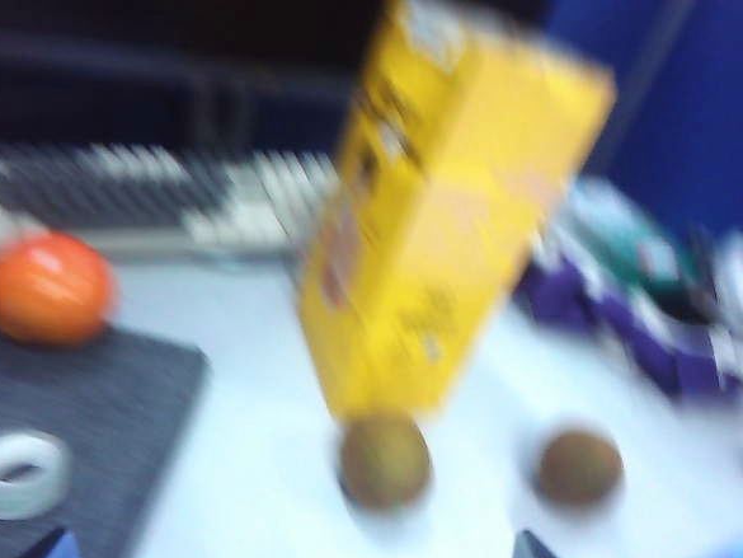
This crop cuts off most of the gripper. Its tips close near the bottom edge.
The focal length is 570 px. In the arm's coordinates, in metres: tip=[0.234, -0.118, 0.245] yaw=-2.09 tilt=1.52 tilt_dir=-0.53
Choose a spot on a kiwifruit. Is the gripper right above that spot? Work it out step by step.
Kiwifruit: at (385, 473)
Going straight down, the gripper lands: below the image
Offset right in the image ≈ 0.063 m
Offset up in the image ≈ 0.187 m
Image right, in the arm's axes = (cos(yaw), sin(yaw)) = (cos(-2.09), sin(-2.09)) = (-0.496, -0.868)
Image up, in the arm's axes = (-sin(yaw), cos(yaw)) = (0.868, -0.496)
Move = offset right · image right + offset up · image up = 0.063 · (-0.496, -0.868) + 0.187 · (0.868, -0.496) = (0.131, -0.147) m
Target = tip + move = (0.234, -0.118) + (0.131, -0.147) = (0.365, -0.265) m
Distance to move = √(0.131² + (-0.147)²) = 0.197 m
Lined up (within 0.02 m)? 0.197 ≥ 0.02, so no
